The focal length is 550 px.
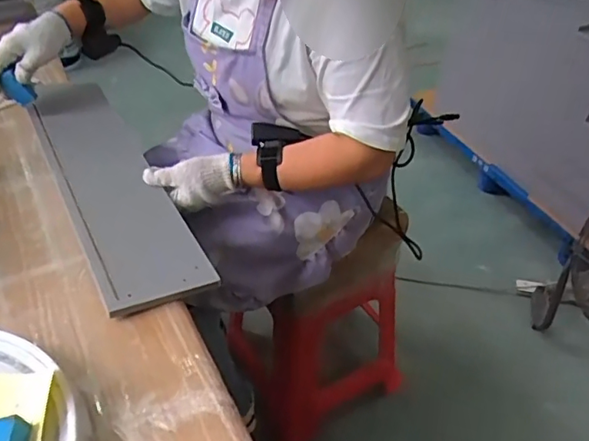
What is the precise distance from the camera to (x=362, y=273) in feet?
3.742

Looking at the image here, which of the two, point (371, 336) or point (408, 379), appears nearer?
point (408, 379)

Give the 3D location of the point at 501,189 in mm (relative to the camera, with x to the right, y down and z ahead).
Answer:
(823, -124, 2173)

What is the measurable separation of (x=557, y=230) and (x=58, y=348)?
1867 millimetres

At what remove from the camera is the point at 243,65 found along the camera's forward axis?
0.775 m

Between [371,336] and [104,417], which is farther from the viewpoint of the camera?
[371,336]

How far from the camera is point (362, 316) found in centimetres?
171.9

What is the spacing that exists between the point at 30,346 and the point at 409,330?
4.075ft

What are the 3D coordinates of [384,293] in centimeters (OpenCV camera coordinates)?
(21.0, 16.9, 127.6)

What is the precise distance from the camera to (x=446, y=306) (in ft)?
5.814

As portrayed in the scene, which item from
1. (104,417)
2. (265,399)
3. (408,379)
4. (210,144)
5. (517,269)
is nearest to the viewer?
(104,417)

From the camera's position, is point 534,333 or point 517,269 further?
point 517,269

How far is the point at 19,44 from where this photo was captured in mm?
876

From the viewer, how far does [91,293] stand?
641 millimetres

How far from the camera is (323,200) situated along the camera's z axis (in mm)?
875

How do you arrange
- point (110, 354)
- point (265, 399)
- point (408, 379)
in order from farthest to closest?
point (408, 379) > point (265, 399) > point (110, 354)

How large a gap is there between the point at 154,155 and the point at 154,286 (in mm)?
385

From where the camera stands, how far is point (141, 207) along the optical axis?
76.1 centimetres

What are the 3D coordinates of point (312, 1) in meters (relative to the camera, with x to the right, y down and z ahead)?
(0.032, -0.386, 0.975)

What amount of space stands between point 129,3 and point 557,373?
145.8 cm

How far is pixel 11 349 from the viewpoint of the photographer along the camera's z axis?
55.1 cm

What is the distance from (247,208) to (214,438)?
420mm

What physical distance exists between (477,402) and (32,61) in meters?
1.320
